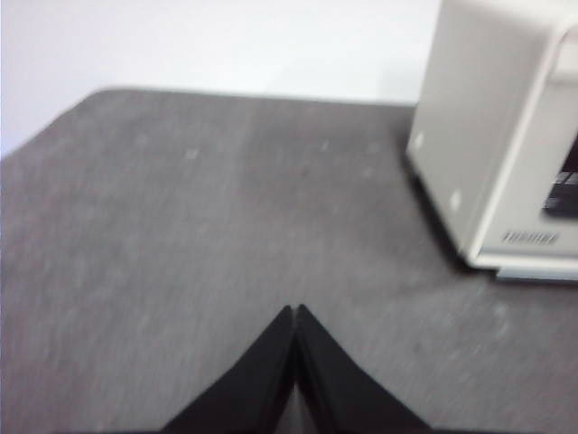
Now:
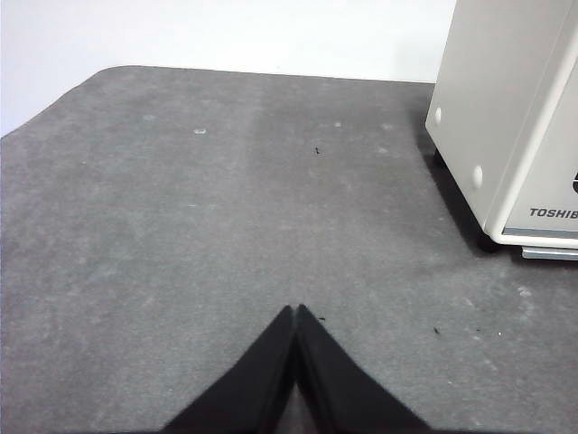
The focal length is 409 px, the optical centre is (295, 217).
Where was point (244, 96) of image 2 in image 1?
[234, 118]
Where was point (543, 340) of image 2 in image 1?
[517, 354]
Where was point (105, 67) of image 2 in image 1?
[98, 88]
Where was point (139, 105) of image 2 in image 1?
[132, 127]
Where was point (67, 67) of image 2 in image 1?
[60, 89]
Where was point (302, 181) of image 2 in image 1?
[290, 202]
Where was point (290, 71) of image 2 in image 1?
[278, 94]
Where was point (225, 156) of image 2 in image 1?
[216, 179]
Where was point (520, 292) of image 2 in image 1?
[495, 311]
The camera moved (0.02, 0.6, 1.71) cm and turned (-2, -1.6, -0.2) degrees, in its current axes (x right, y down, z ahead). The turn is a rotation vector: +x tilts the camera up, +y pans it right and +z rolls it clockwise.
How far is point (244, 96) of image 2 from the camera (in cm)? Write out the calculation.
Match in image 1: (234, 118)
Lens distortion: small
Without the rotation = (234, 118) rotated by (2, 1.6, 0.2) degrees = (246, 103)
Disparity in y = 103 - 96 = 7 px, too small to triangulate
Estimated depth ≈ 61.2 cm
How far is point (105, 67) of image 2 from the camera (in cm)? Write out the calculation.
Match in image 1: (98, 88)
Lens distortion: small
Without the rotation = (98, 88) rotated by (2, 1.6, 0.2) degrees = (110, 73)
Disparity in y = 73 - 67 = 6 px, too small to triangulate
Estimated depth ≈ 69.1 cm
